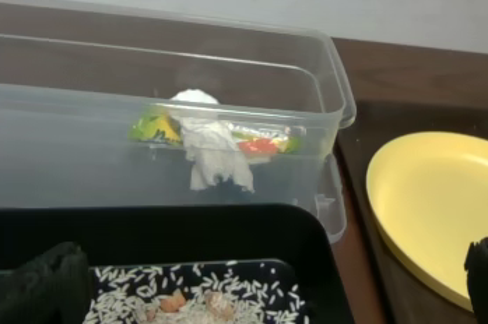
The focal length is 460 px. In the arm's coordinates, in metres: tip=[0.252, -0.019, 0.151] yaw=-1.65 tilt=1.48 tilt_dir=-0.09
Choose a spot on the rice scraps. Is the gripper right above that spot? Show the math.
Rice scraps: pixel (197, 320)
Where the gripper would land: below the image
Offset right in the image ≈ -0.018 m
Offset up in the image ≈ 0.083 m
Image right, in the arm's axes = (cos(yaw), sin(yaw)) = (cos(-1.65), sin(-1.65)) = (-0.079, -0.997)
Image up, in the arm's axes = (-sin(yaw), cos(yaw)) = (0.997, -0.079)
Move = offset right × image right + offset up × image up = -0.018 × (-0.079, -0.997) + 0.083 × (0.997, -0.079) = (0.084, 0.011) m
Target = tip + move = (0.252, -0.019) + (0.084, 0.011) = (0.336, -0.008) m
Length of the move = √(0.084² + 0.011²) = 0.085 m
Lined up (within 0.02 m)? 0.085 ≥ 0.02, so no
